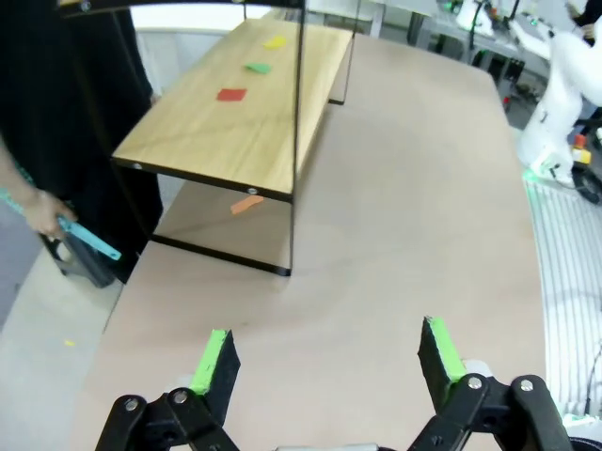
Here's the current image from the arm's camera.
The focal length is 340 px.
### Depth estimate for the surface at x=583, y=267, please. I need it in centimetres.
~64.6 cm.

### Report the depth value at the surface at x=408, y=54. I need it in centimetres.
~83.1 cm.

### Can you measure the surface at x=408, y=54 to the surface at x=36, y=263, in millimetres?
~1798 mm.

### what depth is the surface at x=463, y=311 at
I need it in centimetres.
~42.0 cm.

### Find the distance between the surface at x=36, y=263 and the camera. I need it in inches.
~51.6 in.

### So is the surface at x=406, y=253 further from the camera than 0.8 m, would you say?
No.

